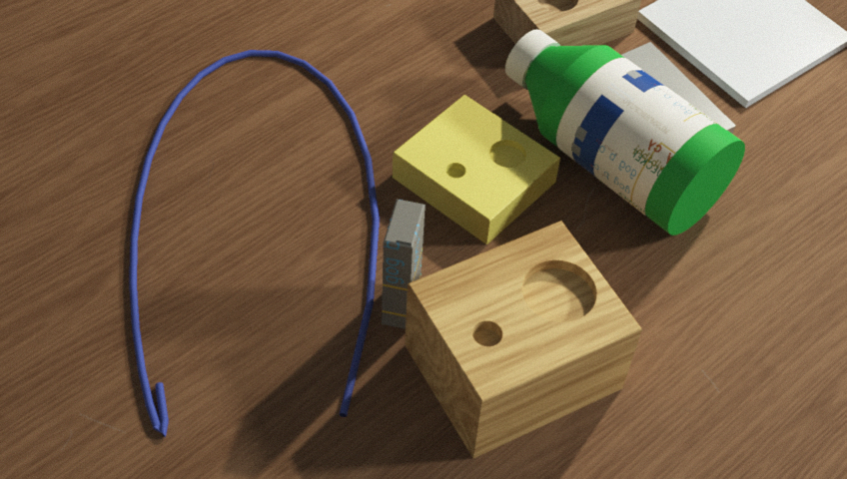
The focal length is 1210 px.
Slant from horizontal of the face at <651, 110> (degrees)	9
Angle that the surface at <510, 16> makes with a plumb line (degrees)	0
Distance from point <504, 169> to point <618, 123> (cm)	6.3
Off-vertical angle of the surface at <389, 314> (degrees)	0
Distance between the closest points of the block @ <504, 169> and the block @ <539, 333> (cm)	3.5
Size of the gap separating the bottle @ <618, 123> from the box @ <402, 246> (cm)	10.5
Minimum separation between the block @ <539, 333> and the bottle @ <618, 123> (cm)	5.5
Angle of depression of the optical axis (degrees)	53
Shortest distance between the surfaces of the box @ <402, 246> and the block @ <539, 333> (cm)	0.7
